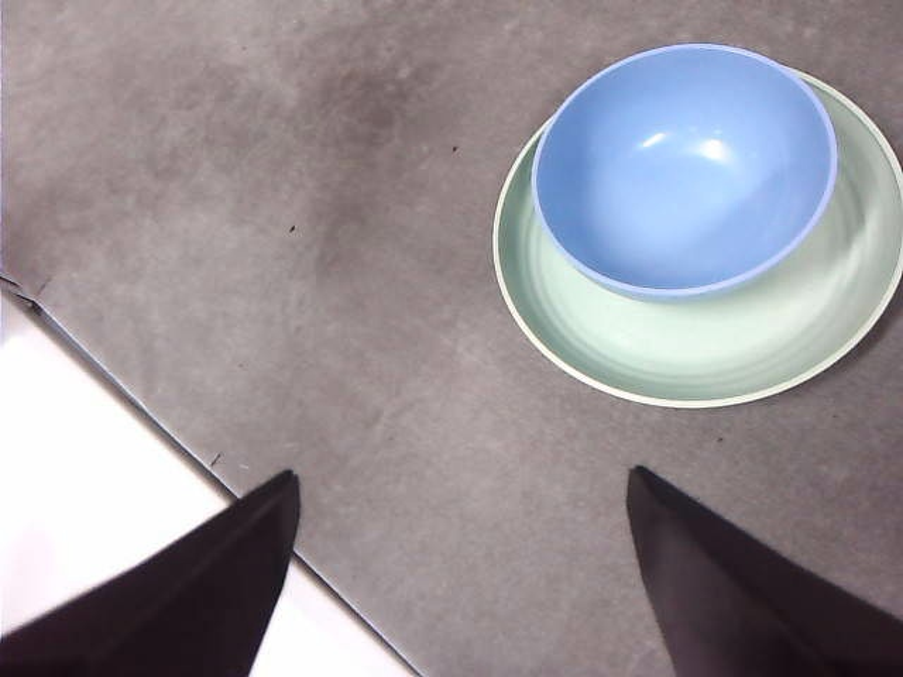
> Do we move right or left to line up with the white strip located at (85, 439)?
Left.
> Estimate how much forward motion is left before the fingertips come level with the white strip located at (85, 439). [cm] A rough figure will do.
27 centimeters.
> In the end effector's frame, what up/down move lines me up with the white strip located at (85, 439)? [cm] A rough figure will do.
Down: 15 centimeters.
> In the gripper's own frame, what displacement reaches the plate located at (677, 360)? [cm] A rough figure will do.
Right: 11 centimeters / down: 6 centimeters / forward: 20 centimeters.
